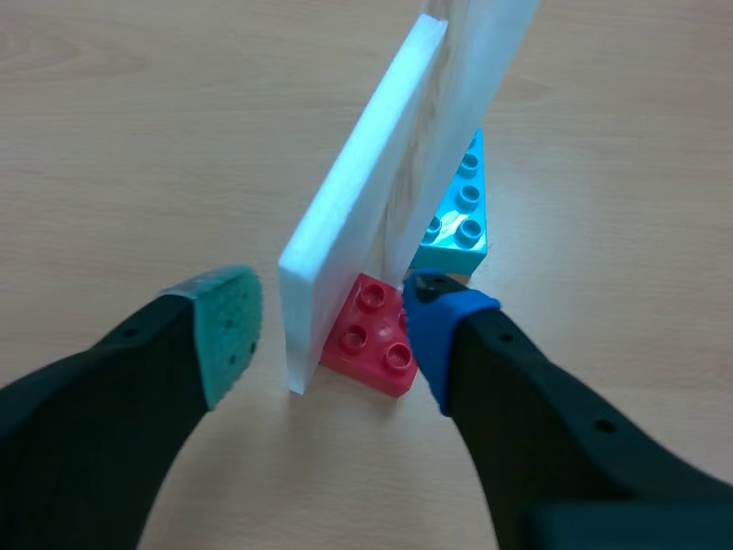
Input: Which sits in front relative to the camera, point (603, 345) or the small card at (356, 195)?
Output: The small card at (356, 195)
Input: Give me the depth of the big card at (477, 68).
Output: 3.1 in
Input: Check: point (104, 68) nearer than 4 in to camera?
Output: No
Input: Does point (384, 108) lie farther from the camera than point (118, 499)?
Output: Yes
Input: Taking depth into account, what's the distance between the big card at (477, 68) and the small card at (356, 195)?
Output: 1.2 in
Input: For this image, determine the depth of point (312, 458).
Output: 6.3 in
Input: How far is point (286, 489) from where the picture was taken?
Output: 6.1 in
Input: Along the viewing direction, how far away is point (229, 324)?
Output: 3.8 in
